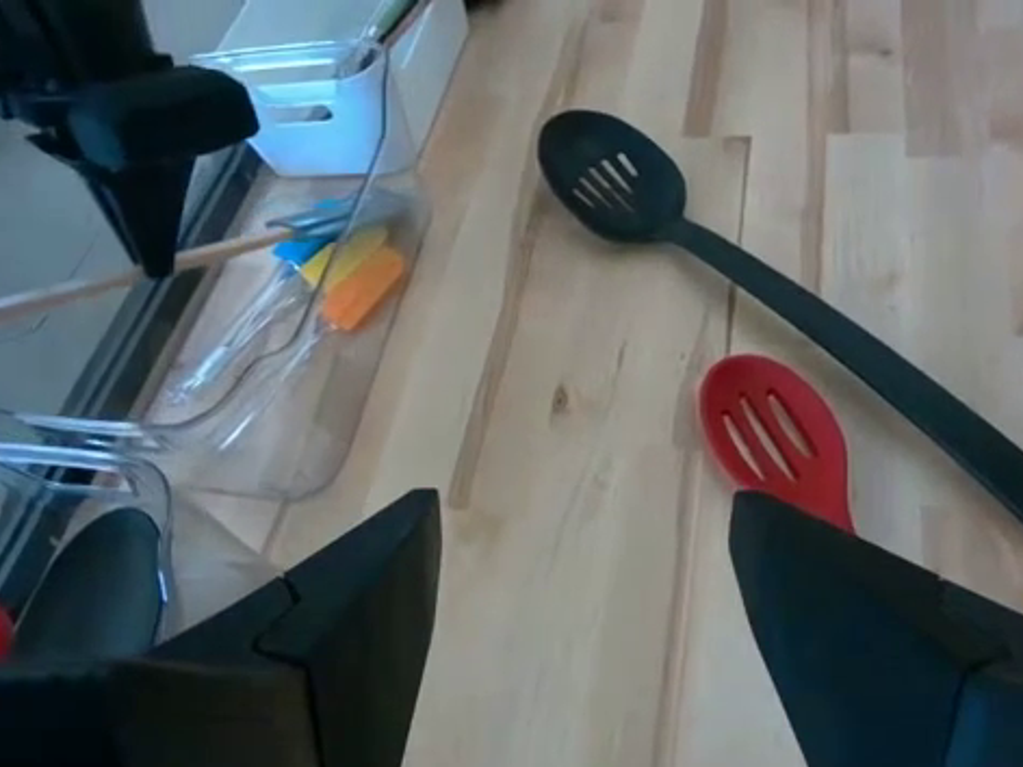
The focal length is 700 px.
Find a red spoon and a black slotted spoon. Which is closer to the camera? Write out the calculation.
Red spoon: at (770, 425), depth ≈ 33.2 cm
Black slotted spoon: at (616, 180), depth ≈ 43.1 cm
Compare the depths: 33.2 < 43.1
Closer to the camera: red spoon
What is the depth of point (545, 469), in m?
0.354
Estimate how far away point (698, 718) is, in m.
0.283
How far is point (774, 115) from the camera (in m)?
0.439
